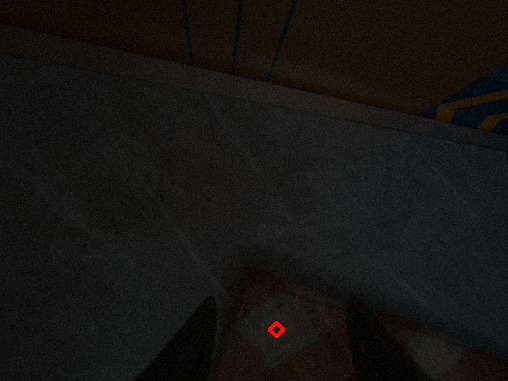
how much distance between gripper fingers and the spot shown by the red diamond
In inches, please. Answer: Roughly 3 inches.
